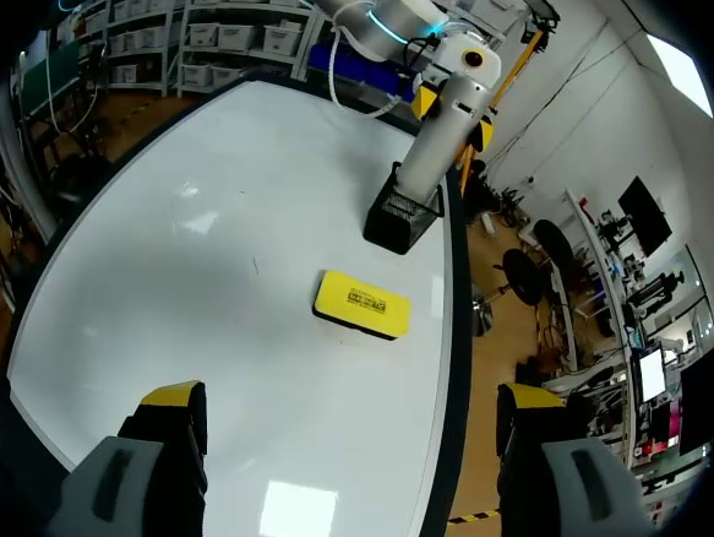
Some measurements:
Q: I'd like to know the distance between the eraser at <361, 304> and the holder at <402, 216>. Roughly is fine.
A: 5 inches
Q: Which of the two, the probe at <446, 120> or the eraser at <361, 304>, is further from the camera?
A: the eraser
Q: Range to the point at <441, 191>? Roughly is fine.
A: 13 inches
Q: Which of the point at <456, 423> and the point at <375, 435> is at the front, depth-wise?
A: the point at <375, 435>
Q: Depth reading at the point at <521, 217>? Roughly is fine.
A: 98 inches
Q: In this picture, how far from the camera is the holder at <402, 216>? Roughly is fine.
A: 13 inches
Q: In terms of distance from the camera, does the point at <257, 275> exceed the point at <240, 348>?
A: yes
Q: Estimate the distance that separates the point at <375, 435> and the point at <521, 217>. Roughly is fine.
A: 119 inches
